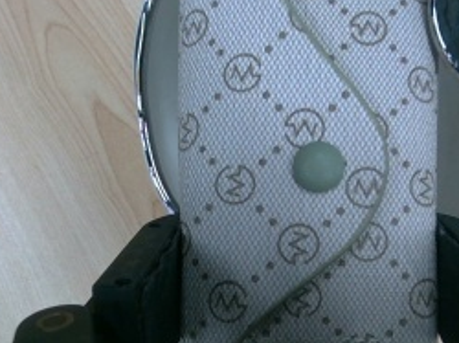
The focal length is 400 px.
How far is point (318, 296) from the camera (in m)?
0.083
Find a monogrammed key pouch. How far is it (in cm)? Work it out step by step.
Location: (307, 178)
Opposite edges: (180, 185), (436, 185)
Size in the image = 436 - 180 = 256 px
Actual size ~ 5.4 cm
Distance from the camera = focal length * actual size / size in the image = 400 * 5.4 / 256 = 8.4 cm
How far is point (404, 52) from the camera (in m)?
0.083
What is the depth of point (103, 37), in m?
0.195
